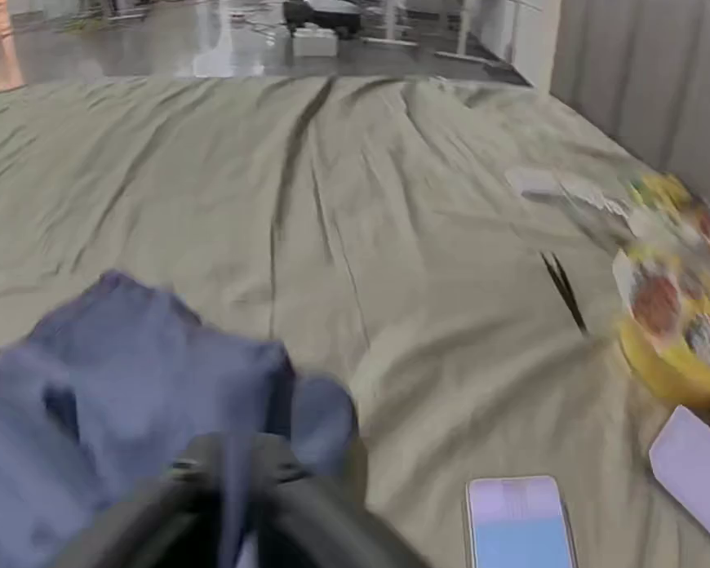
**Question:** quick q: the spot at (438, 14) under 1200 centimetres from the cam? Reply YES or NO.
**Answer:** YES.

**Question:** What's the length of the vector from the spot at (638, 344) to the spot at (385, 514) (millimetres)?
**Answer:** 262 millimetres.

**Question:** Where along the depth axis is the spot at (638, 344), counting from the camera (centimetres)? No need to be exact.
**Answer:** 37 centimetres.

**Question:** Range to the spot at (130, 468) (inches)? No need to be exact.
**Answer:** 9 inches.

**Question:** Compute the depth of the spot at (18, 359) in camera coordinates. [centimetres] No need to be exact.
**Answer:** 27 centimetres.

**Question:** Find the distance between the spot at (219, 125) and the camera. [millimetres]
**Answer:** 701 millimetres.

